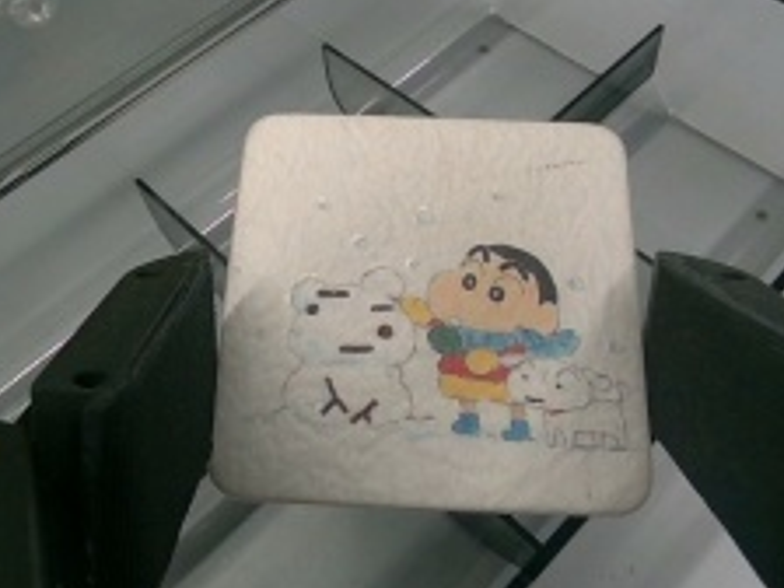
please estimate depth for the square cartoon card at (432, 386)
3.6 in.
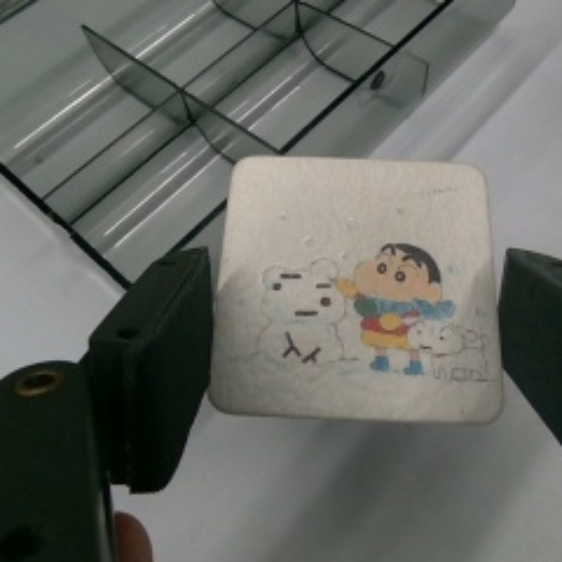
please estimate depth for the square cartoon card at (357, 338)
3.6 in.
